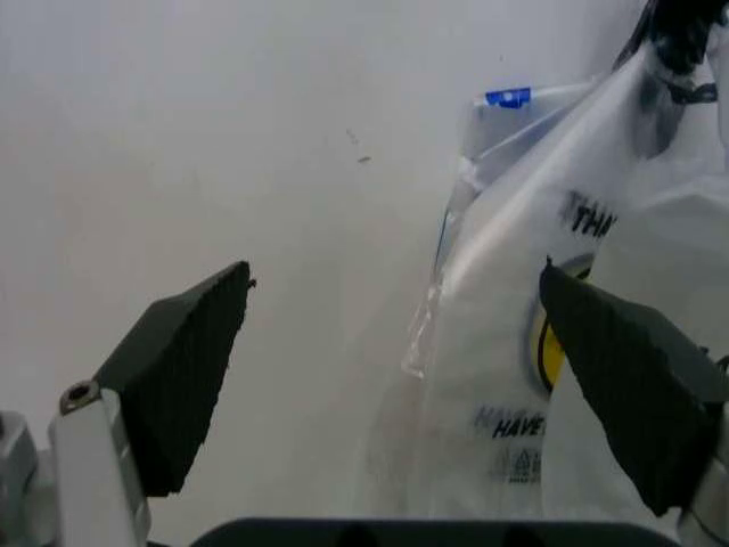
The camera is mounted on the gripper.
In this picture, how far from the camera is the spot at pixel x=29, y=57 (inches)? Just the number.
13.0
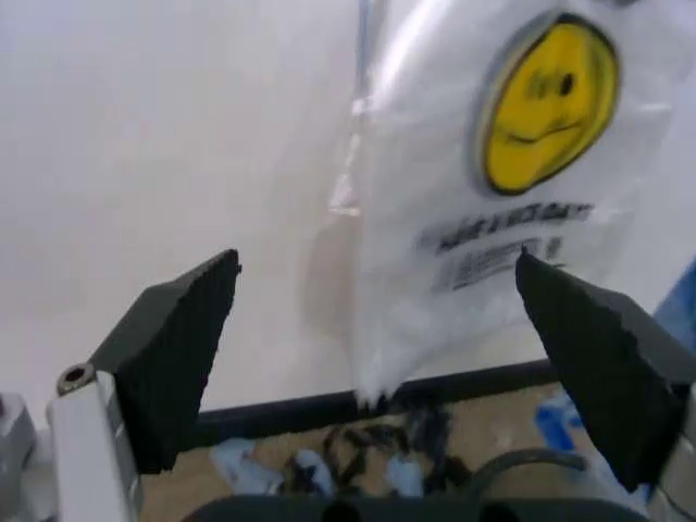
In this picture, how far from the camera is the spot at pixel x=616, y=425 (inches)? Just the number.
3.3
